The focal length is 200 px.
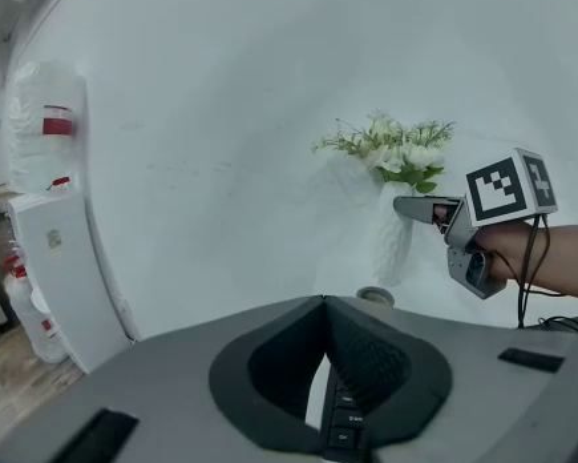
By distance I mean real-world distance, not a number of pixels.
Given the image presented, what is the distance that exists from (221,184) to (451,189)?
53.0 cm

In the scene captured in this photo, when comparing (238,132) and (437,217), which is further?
(238,132)

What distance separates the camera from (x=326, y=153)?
38.3 centimetres

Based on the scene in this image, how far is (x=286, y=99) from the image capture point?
36.5 centimetres

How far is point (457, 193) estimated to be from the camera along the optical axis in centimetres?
32.8

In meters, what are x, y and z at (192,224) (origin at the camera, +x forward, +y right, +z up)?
(0.551, -0.269, 0.014)

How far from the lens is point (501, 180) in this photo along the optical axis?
5.08 inches

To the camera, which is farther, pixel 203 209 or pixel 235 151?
pixel 203 209

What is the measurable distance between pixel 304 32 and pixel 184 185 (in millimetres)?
476

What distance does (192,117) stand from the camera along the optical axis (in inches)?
17.37

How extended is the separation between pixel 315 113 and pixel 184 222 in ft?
1.495

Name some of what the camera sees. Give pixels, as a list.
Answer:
- flowers [392,145]
- vase [395,238]

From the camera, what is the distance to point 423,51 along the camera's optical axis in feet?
0.802

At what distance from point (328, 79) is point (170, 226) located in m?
0.579

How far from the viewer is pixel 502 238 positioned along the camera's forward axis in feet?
0.481

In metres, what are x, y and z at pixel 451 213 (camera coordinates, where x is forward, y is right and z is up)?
(0.202, 0.203, 0.015)

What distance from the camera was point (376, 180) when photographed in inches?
14.65
